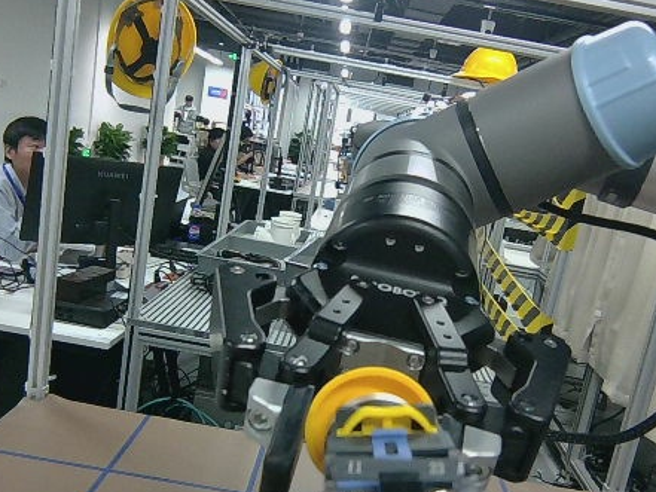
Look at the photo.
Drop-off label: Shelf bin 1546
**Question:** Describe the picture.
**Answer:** A robot arm with a black gripper is in the foreground of a busy workspace, with hard hats hanging on metal frames and people at desks behind it.

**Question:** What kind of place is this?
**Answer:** It looks like an indoor robotics lab or office workspace with desks and metal frames.

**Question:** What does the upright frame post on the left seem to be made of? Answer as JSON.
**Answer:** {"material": "metal"}

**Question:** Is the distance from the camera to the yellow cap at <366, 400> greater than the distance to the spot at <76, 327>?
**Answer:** no

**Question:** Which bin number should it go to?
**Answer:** Bin 1546

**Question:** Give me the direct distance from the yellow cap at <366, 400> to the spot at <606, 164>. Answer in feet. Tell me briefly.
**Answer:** roughly 0.9 feet

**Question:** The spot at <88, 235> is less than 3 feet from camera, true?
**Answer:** no

